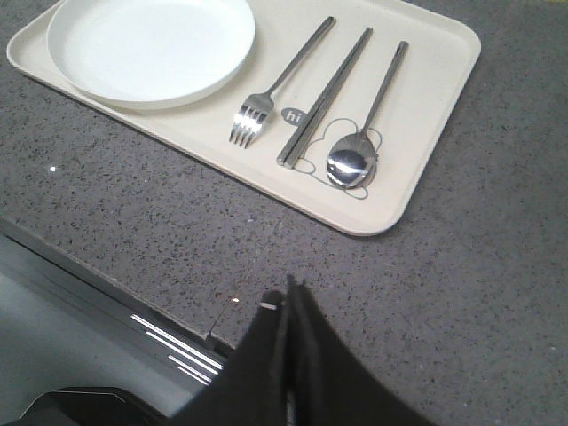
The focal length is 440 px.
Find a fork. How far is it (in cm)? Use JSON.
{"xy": [257, 106], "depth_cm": 36.4}
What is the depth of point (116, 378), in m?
0.98
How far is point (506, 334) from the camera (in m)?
0.29
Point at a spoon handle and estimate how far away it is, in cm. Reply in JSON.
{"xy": [403, 44], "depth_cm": 42.8}
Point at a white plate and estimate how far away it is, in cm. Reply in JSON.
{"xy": [135, 53], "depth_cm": 40.3}
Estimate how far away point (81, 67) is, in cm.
39.0
